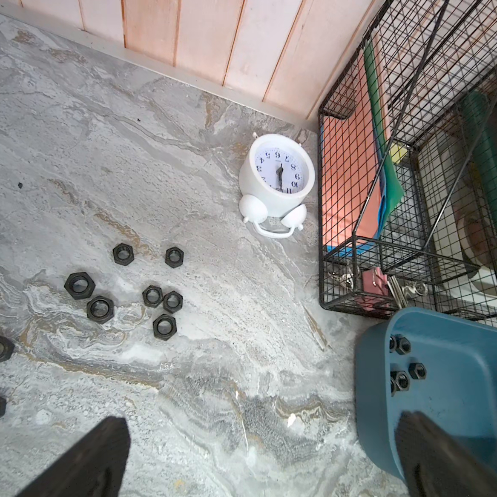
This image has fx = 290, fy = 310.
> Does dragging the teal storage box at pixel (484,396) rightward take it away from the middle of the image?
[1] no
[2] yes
2
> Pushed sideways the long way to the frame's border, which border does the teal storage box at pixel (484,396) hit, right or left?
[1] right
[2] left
2
